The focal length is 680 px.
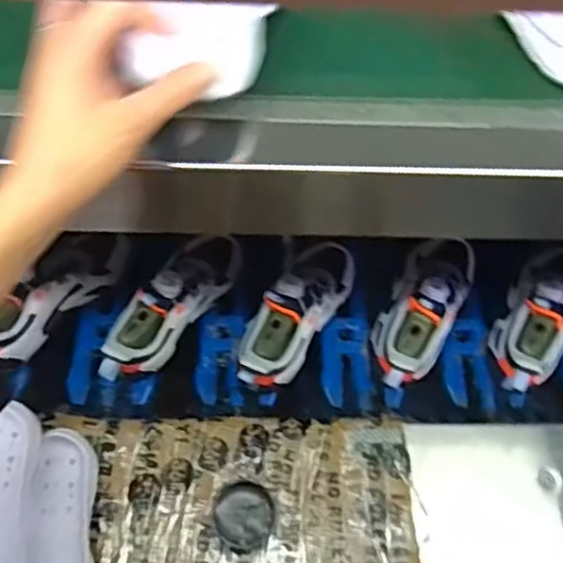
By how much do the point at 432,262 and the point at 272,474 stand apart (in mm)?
305

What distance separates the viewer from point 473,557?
48.59 inches

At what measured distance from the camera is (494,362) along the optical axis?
29.91 inches

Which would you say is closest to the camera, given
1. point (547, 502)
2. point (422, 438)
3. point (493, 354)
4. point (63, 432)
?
point (63, 432)

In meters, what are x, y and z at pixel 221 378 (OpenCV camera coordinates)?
(-0.068, 0.109, 0.778)

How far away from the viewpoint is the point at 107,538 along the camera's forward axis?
0.667m

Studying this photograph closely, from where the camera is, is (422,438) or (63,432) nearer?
(63,432)

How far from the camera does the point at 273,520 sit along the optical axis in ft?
2.193

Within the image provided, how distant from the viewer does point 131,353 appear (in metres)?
0.698

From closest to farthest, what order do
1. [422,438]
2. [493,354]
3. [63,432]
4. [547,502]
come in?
[63,432] < [493,354] < [547,502] < [422,438]

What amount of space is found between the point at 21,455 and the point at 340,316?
1.203 feet

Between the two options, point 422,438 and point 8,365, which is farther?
point 422,438

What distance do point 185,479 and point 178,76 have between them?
452 millimetres

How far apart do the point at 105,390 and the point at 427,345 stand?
0.350 metres

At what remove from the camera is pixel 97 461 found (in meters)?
0.685

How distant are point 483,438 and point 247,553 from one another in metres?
0.737

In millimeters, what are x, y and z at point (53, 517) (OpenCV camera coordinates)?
(-208, 214, 642)

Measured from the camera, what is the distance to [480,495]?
1.255 m

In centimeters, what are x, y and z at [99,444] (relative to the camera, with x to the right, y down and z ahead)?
(-18.2, 16.3, 69.9)

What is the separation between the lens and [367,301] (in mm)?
800

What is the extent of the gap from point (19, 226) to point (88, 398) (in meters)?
0.456

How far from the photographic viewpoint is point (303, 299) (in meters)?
0.720
